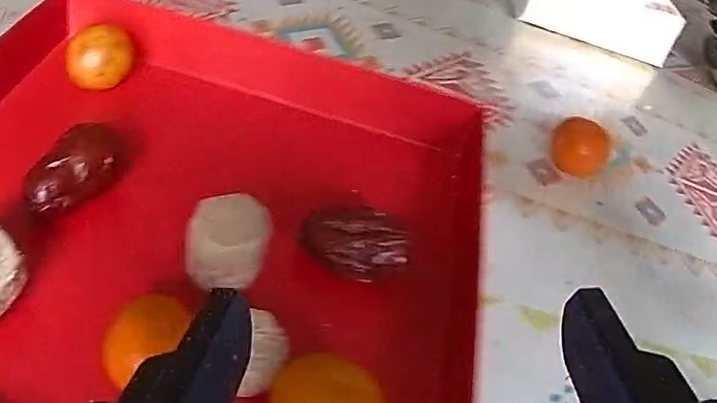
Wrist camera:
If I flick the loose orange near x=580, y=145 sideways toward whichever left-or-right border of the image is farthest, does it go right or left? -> Left.
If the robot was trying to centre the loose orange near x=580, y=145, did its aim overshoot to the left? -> Yes.
